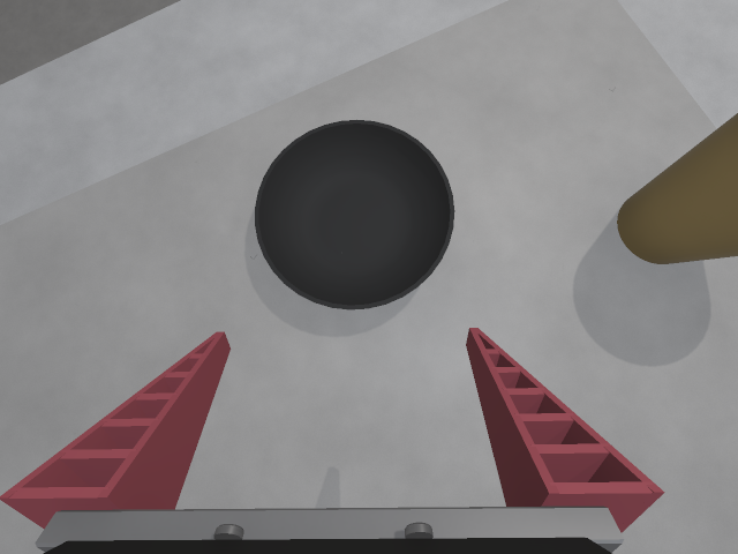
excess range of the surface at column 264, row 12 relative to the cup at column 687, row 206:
111 mm
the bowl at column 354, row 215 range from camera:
252 mm
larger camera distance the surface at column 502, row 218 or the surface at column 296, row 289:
The surface at column 502, row 218
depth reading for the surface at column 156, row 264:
254 mm
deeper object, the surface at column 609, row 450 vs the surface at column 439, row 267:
The surface at column 439, row 267
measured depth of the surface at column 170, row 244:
257 mm
